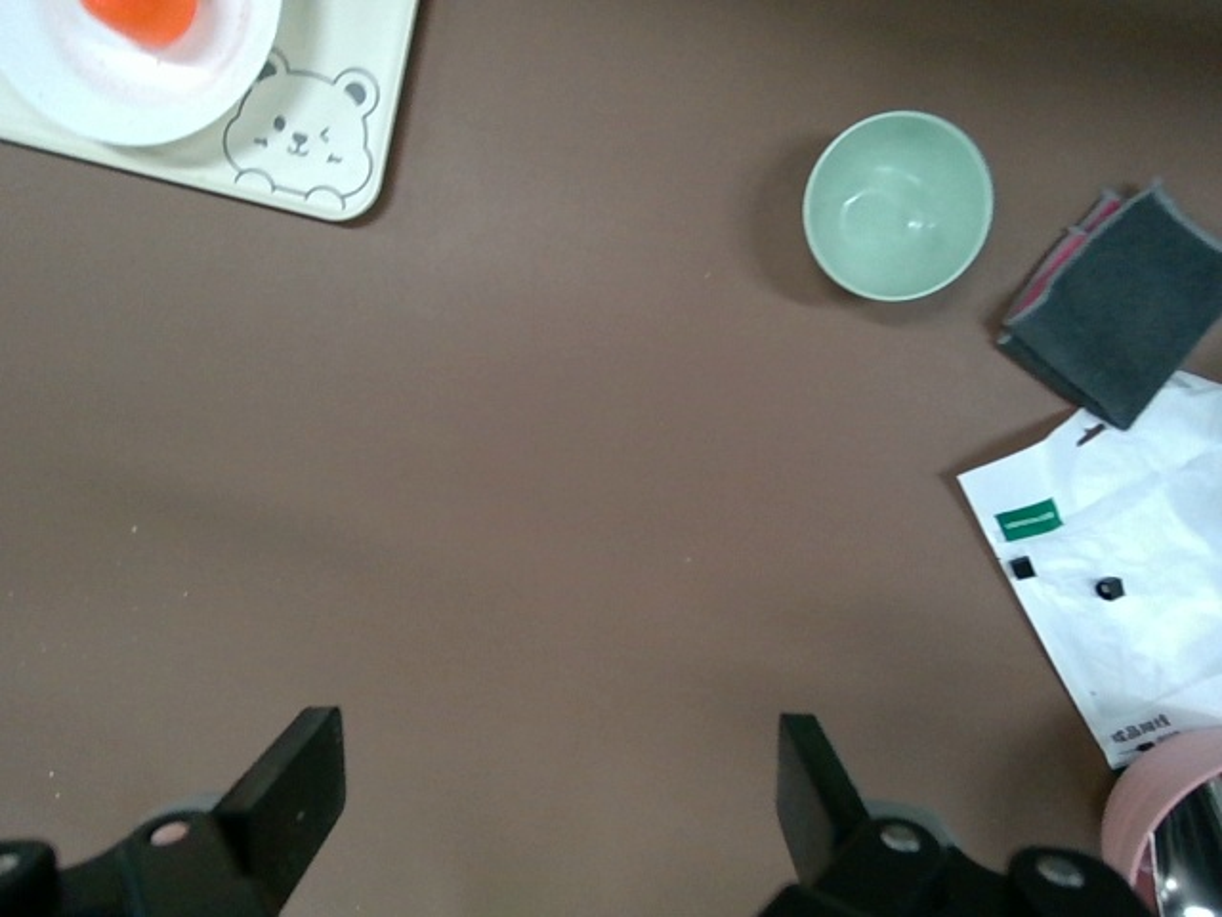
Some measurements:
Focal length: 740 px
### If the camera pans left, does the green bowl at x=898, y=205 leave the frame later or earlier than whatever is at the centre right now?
Earlier

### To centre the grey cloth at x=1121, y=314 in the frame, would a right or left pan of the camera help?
Right

